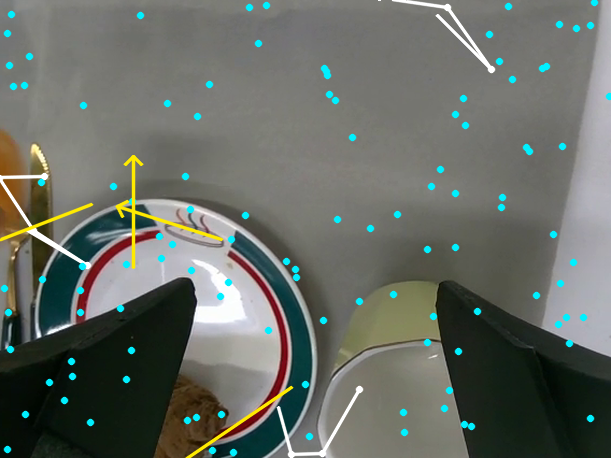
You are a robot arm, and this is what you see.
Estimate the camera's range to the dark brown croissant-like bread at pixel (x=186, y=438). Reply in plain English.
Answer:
0.249 m or so.
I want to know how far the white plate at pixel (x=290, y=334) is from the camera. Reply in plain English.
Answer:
The camera is 0.276 m from the white plate at pixel (x=290, y=334).
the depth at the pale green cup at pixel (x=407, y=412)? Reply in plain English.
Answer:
I'd say 0.211 m.
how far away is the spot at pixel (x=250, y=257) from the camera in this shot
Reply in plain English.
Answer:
Somewhere near 0.269 m.
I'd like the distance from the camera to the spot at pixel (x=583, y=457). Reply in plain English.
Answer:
About 0.059 m from the camera.
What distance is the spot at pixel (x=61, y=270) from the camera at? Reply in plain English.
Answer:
I'd say 0.295 m.
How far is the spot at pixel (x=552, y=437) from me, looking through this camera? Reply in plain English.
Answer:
Around 0.066 m.
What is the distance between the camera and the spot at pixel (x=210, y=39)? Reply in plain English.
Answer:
Approximately 0.257 m.
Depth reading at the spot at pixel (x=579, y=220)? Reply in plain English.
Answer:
The depth is 0.244 m.
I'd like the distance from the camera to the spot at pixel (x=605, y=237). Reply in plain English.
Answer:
Close to 0.242 m.
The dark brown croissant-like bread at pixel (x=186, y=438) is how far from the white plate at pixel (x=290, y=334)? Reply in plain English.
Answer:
Approximately 0.085 m.
